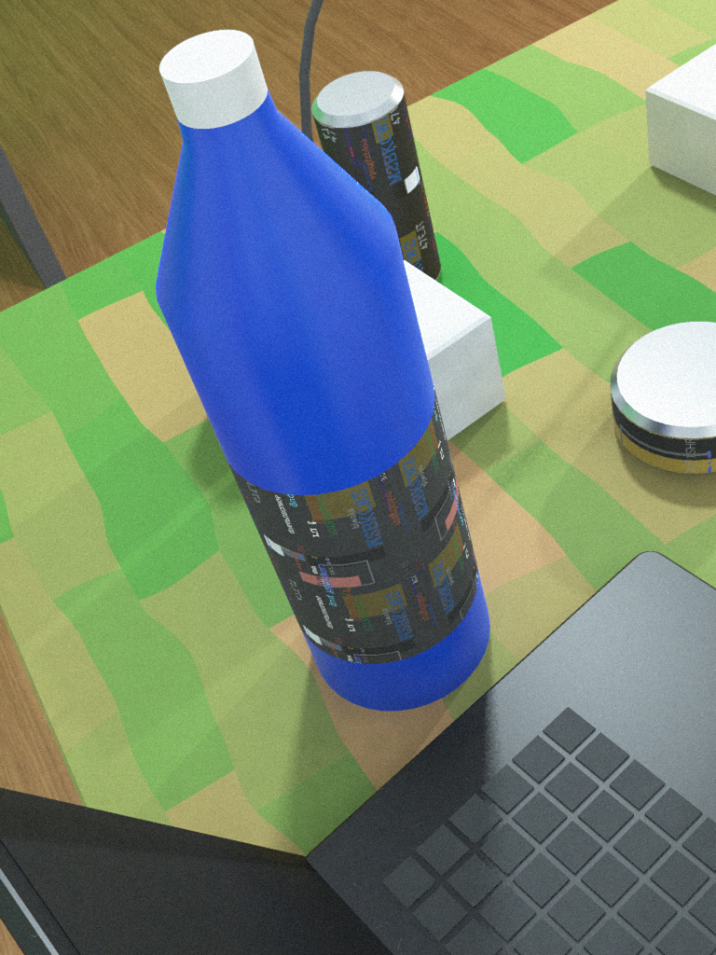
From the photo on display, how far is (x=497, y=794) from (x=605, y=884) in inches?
2.31

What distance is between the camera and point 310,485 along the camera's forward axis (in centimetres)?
45.5

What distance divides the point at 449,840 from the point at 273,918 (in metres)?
0.102

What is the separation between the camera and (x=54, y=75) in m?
2.927

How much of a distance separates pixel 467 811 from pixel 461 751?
1.16 inches

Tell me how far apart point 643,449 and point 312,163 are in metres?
0.291

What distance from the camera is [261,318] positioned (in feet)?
1.312

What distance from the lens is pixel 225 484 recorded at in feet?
2.278

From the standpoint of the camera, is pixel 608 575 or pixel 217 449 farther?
pixel 217 449

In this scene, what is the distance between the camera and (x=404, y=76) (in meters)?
2.565

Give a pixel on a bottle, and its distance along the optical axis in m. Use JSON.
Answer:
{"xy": [317, 386], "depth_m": 0.419}

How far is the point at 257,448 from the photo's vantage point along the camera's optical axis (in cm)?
44.6

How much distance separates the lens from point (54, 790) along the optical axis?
1.571 meters

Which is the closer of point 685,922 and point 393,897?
point 685,922

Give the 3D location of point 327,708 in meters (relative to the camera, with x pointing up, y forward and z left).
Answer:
(-0.109, 0.579, 0.014)

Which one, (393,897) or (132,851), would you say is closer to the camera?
(132,851)

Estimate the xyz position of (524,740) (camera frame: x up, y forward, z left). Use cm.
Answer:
(-11.4, 53.2, -7.2)

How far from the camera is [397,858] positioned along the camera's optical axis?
50.8 centimetres
